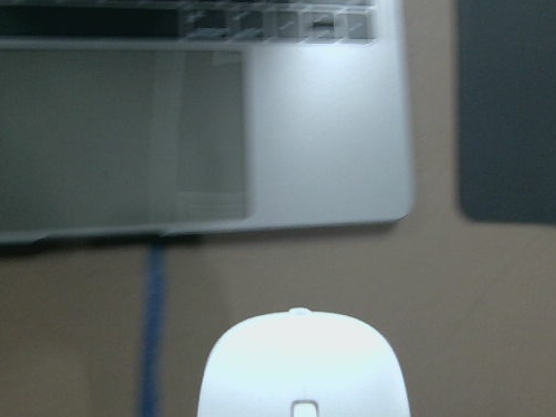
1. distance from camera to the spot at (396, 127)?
It's roughly 272 mm from the lens.
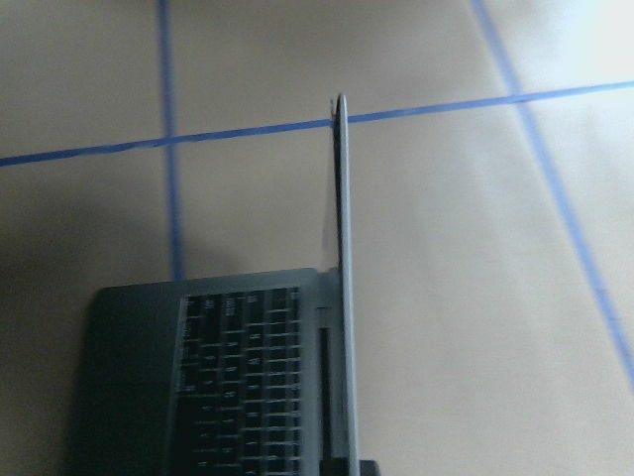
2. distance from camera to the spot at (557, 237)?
It's roughly 483 mm from the lens.
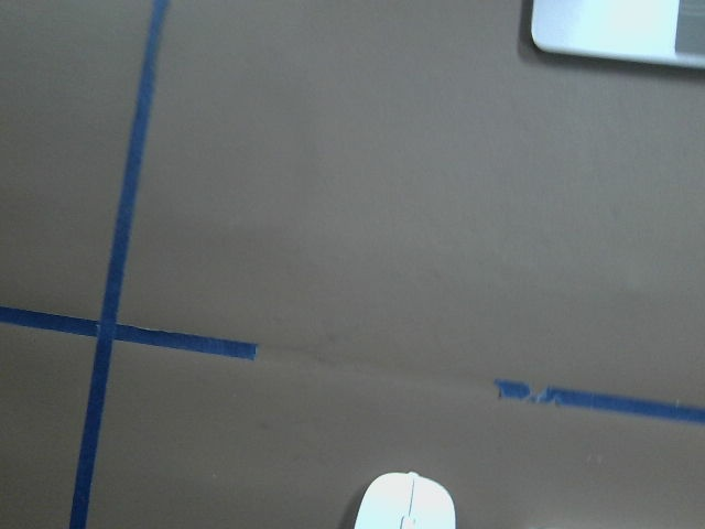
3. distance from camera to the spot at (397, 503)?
It's roughly 288 mm from the lens.
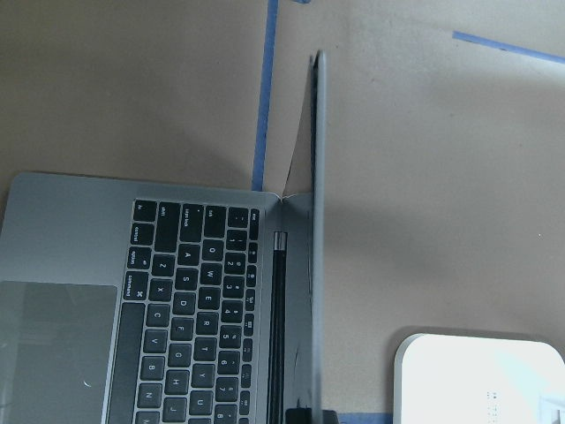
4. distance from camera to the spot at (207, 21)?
It's roughly 391 mm from the lens.
